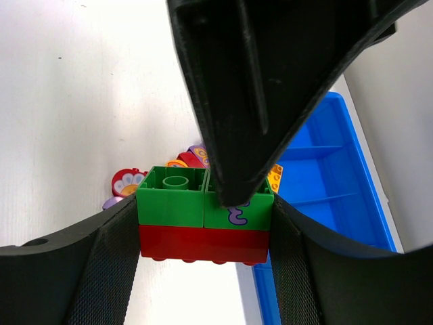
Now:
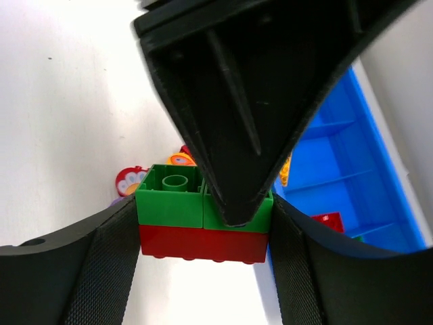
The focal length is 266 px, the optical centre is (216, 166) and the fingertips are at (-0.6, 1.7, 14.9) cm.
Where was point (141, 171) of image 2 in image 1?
[138, 173]
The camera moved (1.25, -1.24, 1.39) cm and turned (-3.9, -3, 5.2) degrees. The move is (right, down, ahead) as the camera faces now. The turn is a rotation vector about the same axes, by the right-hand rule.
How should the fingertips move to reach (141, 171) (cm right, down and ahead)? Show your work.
Match in image 1: (138, 173)
Lens distortion: small
Corrected for the turn = (138, 173) rotated by (3.9, 3, -5.2) degrees = (153, 161)
Shift in x = 153 - 141 = 12 px
Pixels from centre = 153 - 216 = -63 px
Depth = (focal length * move right - pixels from centre * move ahead) / shift = (266 * 1.25 - (-63) * 1.39) / 12 = (332.5 - (-87.57)) / 12 = 420.07 / 12 = 35.0 cm
Right of the camera = (x - centre x) * depth / focal length = (141 - 216) * 35.0 / 266 = -9.9 cm
Down from the camera = (y - centre y) * depth / focal length = (171 - 166) * 35.0 / 266 = 0.7 cm
Offset = (right, down, depth) - fingertips = (-9.9, 0.7, 35.0) - (-0.6, 1.7, 14.9) = (-9.3, -1.0, 20.1) cm
Between the fingers? no
